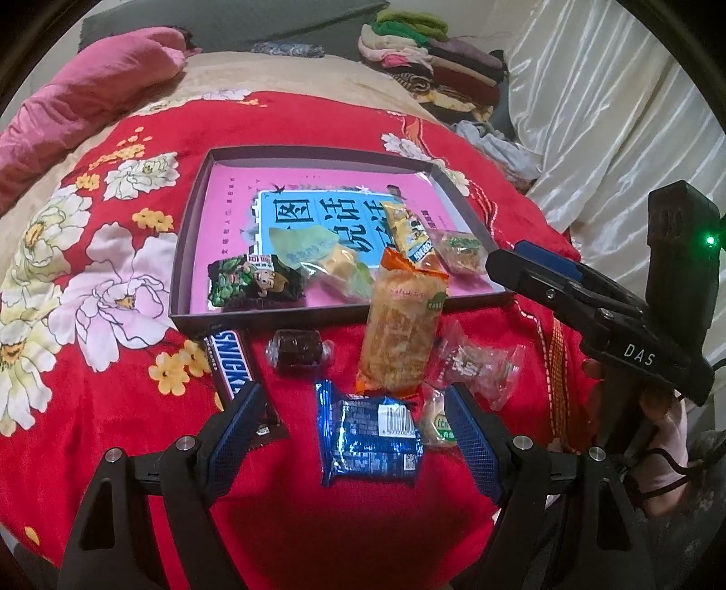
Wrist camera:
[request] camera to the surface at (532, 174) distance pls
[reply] 45.3 inches
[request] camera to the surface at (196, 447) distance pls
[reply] 2.7 inches
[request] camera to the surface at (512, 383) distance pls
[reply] 7.7 inches
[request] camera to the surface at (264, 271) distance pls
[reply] 7.3 inches
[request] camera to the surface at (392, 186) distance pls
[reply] 13.1 inches
